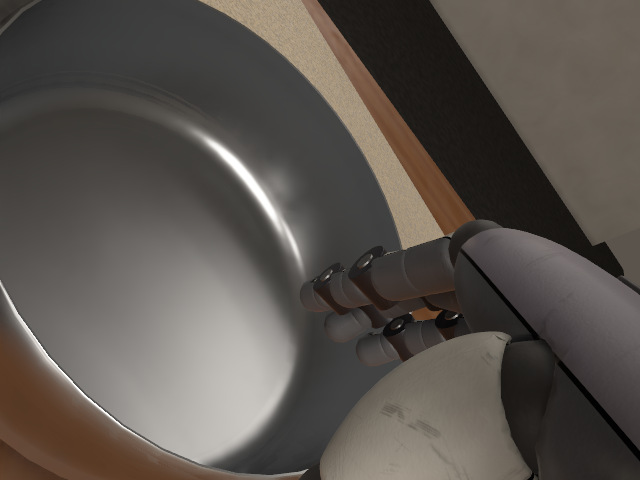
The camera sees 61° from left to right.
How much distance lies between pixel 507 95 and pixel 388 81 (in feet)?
6.456

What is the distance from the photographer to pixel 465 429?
74mm

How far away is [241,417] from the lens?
482 millimetres

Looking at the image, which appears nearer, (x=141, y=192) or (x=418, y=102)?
(x=141, y=192)

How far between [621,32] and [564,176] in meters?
1.275

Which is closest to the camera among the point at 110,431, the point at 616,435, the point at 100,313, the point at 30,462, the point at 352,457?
the point at 616,435

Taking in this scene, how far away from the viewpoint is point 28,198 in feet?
1.382

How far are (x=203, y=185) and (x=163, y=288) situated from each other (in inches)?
5.17

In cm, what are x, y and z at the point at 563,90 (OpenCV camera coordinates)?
(203.8, -125.1, 458.5)

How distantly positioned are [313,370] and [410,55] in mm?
3512

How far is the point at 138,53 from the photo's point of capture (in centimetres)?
48.0

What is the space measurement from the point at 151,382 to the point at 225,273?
5.37 inches

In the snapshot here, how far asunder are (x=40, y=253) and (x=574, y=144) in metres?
5.084

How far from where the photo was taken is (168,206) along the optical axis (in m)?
0.518

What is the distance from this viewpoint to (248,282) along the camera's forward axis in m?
0.554

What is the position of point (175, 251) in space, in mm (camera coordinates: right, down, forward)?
(-133, 11, 503)

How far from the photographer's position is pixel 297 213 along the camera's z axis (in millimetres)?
602

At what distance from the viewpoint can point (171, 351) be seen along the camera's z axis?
458 mm

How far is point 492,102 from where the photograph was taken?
15.464 feet

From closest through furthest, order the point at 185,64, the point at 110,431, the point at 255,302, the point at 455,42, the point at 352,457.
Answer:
the point at 352,457
the point at 110,431
the point at 185,64
the point at 255,302
the point at 455,42

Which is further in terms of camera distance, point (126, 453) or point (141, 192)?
point (141, 192)

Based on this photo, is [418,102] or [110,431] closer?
[110,431]

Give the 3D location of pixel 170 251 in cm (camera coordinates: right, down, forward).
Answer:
(-13.6, 1.0, 49.9)
